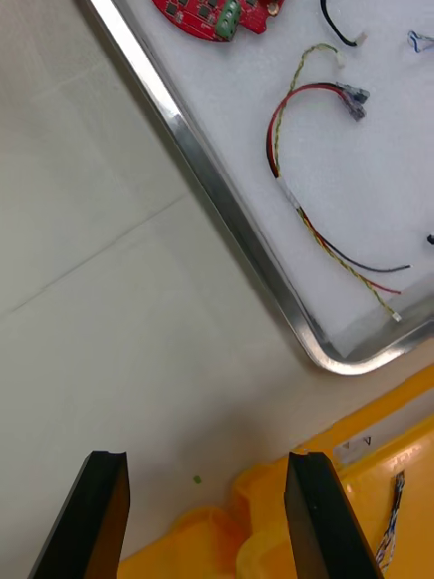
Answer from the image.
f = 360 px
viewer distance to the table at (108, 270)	23.7 centimeters
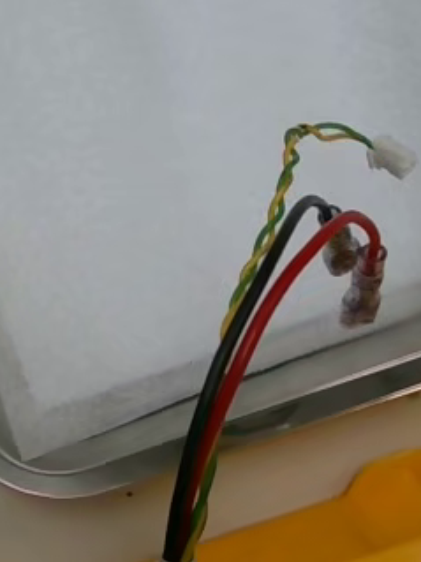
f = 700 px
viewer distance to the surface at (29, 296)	23.1 centimeters
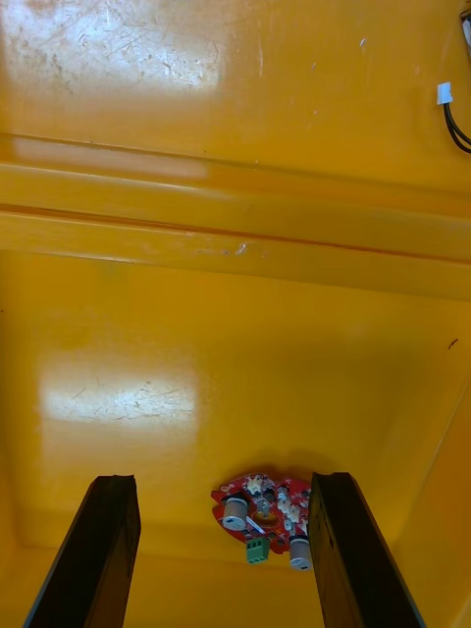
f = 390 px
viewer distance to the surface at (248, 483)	25.9 centimeters
